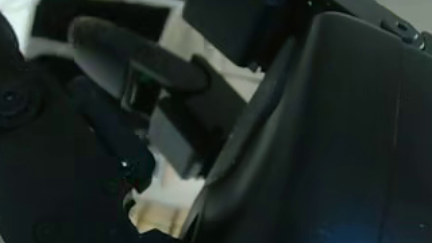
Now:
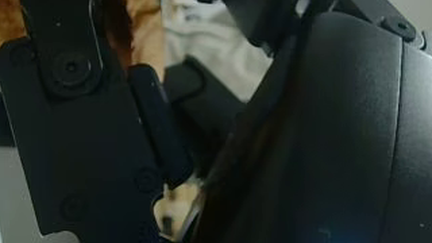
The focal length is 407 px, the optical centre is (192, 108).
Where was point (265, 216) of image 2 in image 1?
on the gripper
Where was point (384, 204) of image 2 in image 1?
on the gripper
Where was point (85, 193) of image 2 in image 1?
on the gripper
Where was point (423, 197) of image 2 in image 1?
on the gripper
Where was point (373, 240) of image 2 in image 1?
on the gripper
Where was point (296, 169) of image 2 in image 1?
on the gripper
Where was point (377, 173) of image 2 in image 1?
on the gripper
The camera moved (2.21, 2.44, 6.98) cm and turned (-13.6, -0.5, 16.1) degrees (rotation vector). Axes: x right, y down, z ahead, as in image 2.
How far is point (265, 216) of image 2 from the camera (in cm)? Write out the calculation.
Same point in image 1: it moves with the camera, so can't triangulate
Depth ~ 5.7 cm
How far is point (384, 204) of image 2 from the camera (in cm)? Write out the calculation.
Same point in image 1: it moves with the camera, so can't triangulate
Depth ~ 5.9 cm
